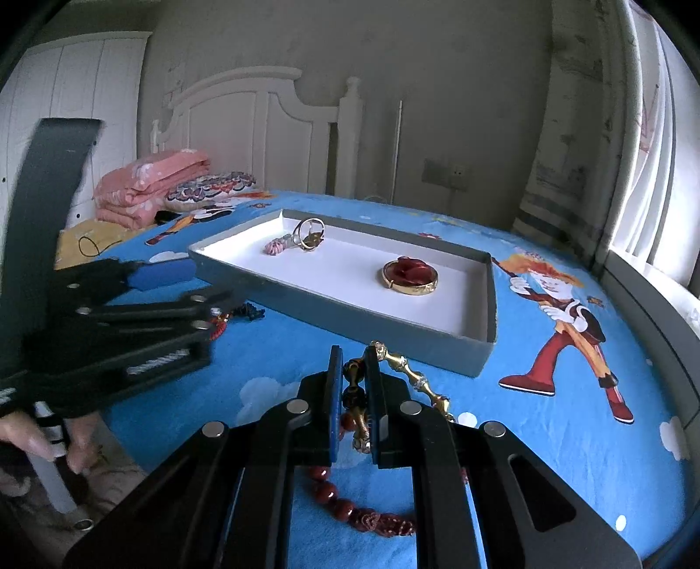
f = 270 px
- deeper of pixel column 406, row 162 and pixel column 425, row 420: pixel column 406, row 162
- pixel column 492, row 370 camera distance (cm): 17.7
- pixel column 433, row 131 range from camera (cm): 84.0
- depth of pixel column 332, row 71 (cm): 83.6
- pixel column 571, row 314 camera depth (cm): 24.7
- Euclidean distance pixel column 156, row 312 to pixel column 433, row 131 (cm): 102.8
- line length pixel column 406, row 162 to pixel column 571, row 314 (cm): 85.8
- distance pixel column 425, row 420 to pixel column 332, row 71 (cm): 120.5
